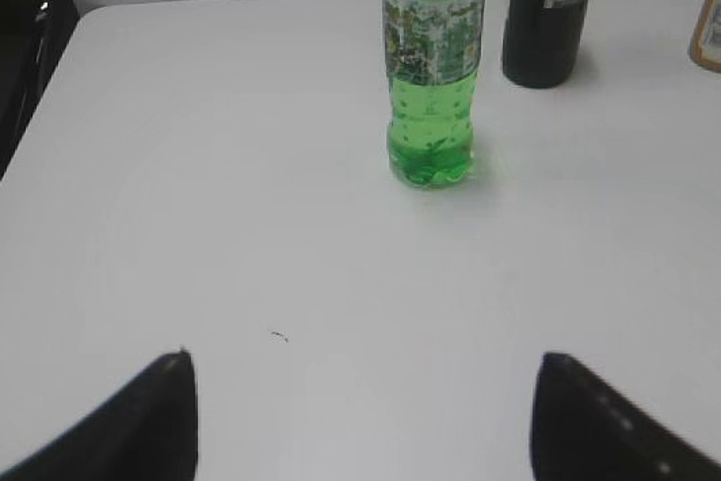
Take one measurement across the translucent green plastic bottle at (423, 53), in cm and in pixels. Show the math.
Real span ≈ 5.6 cm
Endpoints: (386, 53), (479, 53)
Span in the image = 479 - 386 = 93 px
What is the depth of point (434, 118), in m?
0.431
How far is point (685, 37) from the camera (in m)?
0.593
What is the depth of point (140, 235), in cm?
46.9
